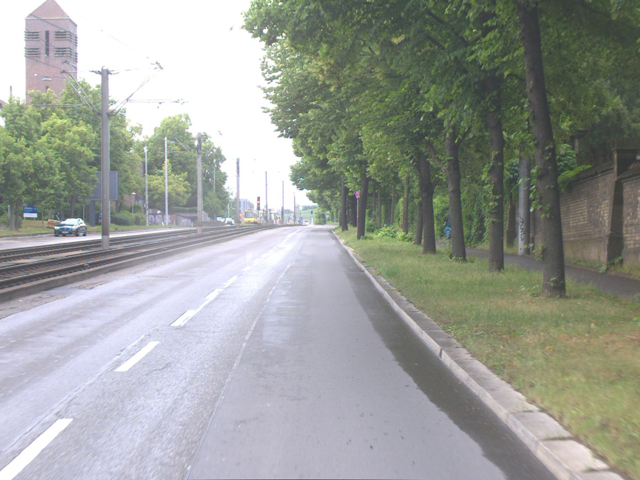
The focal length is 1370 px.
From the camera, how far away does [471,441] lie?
9.26 metres

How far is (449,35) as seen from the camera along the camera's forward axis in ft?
92.6

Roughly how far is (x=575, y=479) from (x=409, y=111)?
30.4 m

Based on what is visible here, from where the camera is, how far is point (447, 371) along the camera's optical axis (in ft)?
43.8

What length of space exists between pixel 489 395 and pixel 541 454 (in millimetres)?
2556

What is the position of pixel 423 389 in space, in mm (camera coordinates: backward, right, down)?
(-11923, 903, 1293)

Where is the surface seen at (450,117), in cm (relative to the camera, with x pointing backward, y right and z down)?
(-3163, 300, -279)

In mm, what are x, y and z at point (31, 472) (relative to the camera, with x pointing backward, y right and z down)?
(-8054, -1698, 1359)

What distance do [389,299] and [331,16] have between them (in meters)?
8.13

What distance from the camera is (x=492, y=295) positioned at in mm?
22102

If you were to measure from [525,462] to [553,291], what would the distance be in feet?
46.0

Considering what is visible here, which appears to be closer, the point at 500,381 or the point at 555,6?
the point at 500,381

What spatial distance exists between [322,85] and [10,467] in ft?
113

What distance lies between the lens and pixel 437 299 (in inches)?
853

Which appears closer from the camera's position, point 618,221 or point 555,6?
point 555,6

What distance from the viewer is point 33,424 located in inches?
391

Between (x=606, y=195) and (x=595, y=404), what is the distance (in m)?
26.3

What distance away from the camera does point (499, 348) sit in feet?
45.3

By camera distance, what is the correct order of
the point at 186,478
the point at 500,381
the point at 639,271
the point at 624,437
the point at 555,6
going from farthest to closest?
the point at 639,271, the point at 555,6, the point at 500,381, the point at 624,437, the point at 186,478

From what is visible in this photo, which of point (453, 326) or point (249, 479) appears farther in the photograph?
point (453, 326)

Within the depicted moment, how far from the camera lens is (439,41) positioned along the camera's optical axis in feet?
98.2

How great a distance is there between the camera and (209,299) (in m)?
24.1

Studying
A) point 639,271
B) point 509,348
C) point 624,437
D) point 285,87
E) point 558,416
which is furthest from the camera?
point 285,87
